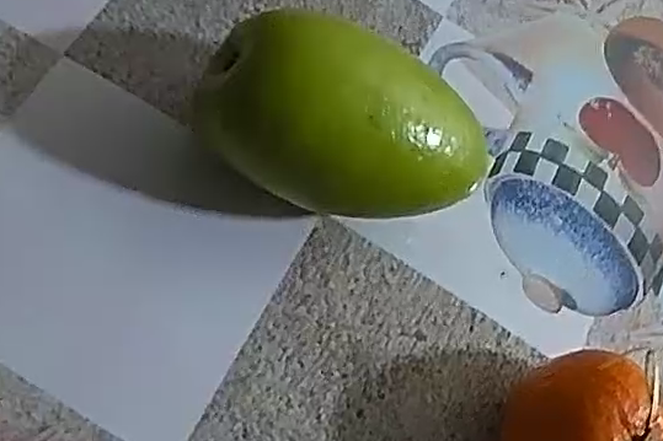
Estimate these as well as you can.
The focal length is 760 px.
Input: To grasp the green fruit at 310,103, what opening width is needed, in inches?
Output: Looks like 1.4 in.
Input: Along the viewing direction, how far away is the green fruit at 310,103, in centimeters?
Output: 12.5 cm, roughly.
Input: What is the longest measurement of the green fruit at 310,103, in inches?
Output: About 2.1 in.
